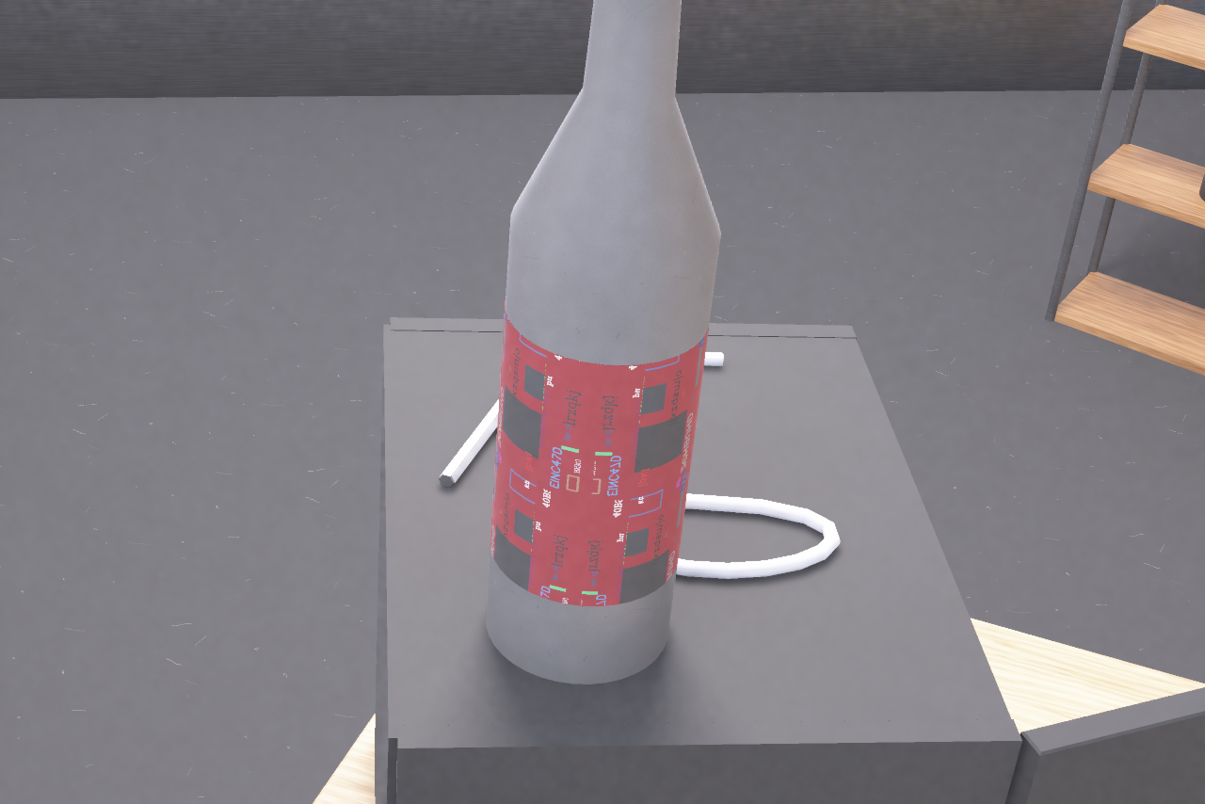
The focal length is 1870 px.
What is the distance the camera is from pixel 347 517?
2.304 meters

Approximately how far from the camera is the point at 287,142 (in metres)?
3.156

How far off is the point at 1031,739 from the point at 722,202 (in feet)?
7.900

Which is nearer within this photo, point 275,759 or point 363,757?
point 363,757

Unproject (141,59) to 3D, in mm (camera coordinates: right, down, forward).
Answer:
(-792, -588, 3217)

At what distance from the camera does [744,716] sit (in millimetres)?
736

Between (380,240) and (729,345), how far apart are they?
1982 millimetres

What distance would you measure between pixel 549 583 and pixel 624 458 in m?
0.066

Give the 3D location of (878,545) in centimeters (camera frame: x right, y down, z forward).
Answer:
(12.3, 6.4, 83.7)

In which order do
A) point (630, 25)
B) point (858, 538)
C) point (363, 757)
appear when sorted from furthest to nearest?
point (363, 757), point (858, 538), point (630, 25)

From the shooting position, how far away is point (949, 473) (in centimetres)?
249.2

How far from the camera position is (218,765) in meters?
1.934

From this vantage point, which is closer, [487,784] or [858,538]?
[487,784]

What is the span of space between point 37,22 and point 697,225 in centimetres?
273.9

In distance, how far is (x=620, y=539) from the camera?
706 millimetres

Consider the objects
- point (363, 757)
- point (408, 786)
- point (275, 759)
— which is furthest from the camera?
point (275, 759)

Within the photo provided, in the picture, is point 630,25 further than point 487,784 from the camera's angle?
No

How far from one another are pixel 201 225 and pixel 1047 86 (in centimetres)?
167.5

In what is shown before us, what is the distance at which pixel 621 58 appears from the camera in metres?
0.624

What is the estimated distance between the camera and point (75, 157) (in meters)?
3.046

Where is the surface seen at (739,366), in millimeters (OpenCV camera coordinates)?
(70, -18, 955)

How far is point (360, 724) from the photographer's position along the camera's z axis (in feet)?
6.567

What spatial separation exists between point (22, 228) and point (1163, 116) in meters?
2.092
